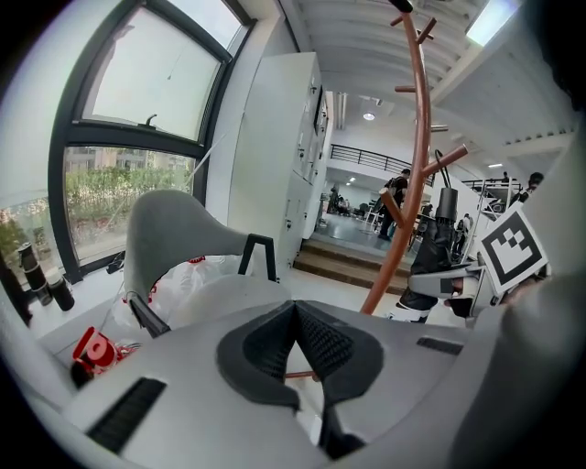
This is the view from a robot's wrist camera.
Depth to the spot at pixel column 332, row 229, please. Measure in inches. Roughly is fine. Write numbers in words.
One hundred inches.

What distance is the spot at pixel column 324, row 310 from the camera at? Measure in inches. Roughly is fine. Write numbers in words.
Four inches.

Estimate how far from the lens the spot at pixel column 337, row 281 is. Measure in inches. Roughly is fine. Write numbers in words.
Fifty-five inches.

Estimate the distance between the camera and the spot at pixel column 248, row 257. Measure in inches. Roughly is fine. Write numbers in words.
Twenty-four inches.

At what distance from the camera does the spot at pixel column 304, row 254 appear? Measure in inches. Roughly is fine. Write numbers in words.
Sixty-six inches.

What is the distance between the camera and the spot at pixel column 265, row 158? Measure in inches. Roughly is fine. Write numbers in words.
Thirty inches.

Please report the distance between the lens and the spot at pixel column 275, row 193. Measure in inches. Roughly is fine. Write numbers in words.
Thirty-one inches.

